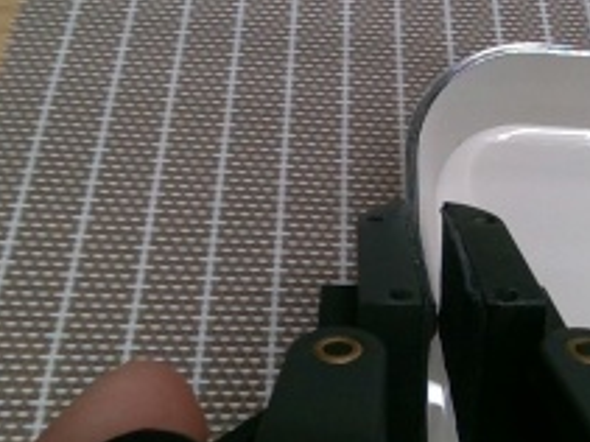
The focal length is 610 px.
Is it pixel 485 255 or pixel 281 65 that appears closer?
pixel 485 255

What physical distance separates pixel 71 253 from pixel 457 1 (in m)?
0.11

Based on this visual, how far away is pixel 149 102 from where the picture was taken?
0.14m

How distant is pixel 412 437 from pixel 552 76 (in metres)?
0.07

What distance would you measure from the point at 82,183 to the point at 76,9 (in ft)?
0.16

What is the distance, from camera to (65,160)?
5.16 inches

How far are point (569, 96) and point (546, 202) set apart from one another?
0.02m

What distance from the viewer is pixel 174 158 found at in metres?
0.13

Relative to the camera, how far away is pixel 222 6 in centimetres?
15.0

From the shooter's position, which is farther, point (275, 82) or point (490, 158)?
point (275, 82)

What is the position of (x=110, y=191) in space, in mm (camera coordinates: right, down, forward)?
(-37, -6, 128)

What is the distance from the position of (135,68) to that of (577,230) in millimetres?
101

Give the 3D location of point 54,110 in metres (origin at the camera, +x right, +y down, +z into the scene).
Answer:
(-0.051, -0.024, 0.137)

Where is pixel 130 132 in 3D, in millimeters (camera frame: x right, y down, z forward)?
(-34, -19, 134)

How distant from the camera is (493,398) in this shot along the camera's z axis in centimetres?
7.0

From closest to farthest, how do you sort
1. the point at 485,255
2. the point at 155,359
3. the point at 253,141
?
the point at 485,255 < the point at 155,359 < the point at 253,141

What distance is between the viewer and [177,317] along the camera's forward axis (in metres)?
0.12

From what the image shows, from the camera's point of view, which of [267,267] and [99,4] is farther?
[99,4]

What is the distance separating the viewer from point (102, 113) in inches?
5.37

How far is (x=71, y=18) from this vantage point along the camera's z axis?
14.8 centimetres

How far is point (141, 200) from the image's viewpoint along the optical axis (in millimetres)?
127

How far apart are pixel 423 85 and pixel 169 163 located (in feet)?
0.20

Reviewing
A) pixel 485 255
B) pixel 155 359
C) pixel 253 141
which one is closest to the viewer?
pixel 485 255
